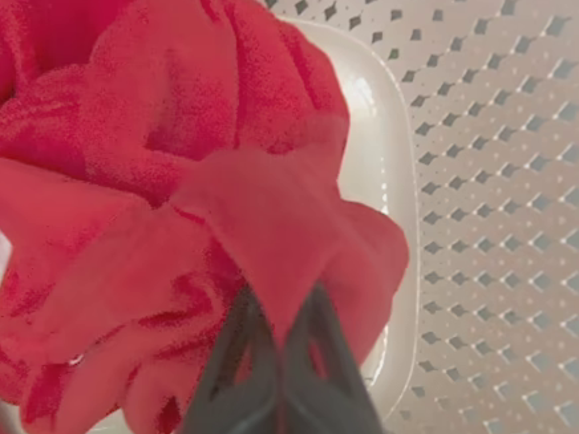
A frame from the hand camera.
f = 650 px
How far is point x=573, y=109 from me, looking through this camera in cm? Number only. 21.2
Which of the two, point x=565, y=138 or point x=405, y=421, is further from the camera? point x=405, y=421
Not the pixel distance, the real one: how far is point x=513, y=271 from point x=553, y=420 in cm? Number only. 5.6
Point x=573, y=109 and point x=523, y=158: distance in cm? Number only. 2.8
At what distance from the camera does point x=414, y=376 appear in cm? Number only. 28.4
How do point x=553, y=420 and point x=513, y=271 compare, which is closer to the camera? point x=553, y=420
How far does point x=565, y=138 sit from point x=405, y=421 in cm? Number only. 13.4
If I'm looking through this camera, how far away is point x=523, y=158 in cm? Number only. 23.6
